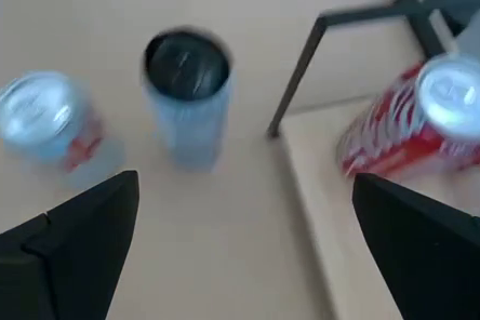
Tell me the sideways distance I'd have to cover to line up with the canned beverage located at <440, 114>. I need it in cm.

11.5cm right

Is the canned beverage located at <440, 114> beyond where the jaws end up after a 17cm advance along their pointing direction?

no

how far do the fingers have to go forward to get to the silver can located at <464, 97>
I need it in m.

0.093m

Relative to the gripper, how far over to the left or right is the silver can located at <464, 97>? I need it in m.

0.129m right

